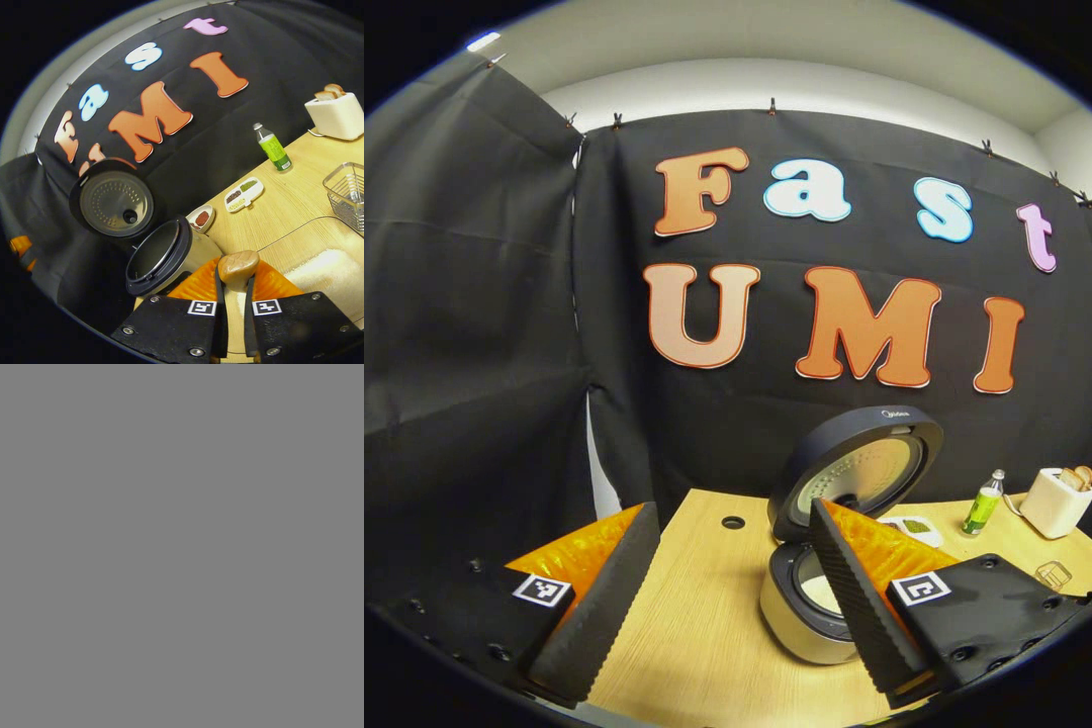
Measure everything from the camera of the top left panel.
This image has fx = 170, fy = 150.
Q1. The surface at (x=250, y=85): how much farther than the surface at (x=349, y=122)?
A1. approximately 0.346 m

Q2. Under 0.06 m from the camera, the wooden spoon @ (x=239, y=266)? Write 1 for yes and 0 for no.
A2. 0

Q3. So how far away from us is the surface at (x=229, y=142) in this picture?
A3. approximately 0.710 m

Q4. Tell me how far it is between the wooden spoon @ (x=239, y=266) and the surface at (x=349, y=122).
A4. approximately 0.510 m

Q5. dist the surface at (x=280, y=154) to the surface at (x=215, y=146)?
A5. approximately 0.342 m

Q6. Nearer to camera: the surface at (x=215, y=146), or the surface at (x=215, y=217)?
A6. the surface at (x=215, y=217)

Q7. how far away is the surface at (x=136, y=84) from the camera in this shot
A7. approximately 0.671 m

